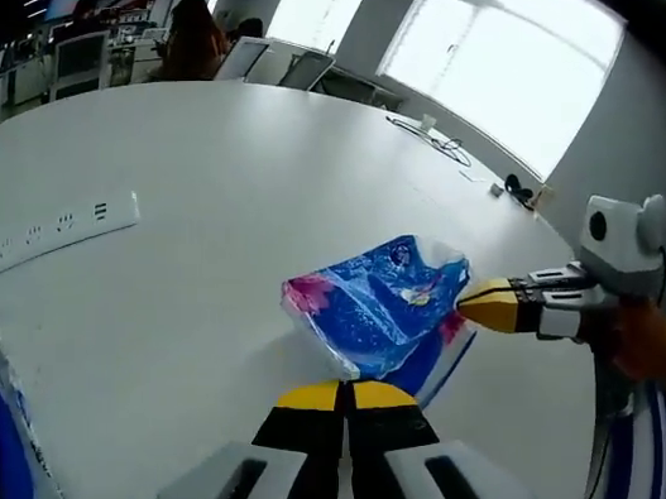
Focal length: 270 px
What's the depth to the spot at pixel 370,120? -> 83.9 cm
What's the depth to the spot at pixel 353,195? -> 36.6 cm
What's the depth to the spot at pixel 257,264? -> 21.6 cm
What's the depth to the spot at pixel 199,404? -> 12.1 cm
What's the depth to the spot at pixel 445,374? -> 15.7 cm
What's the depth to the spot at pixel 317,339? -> 12.3 cm
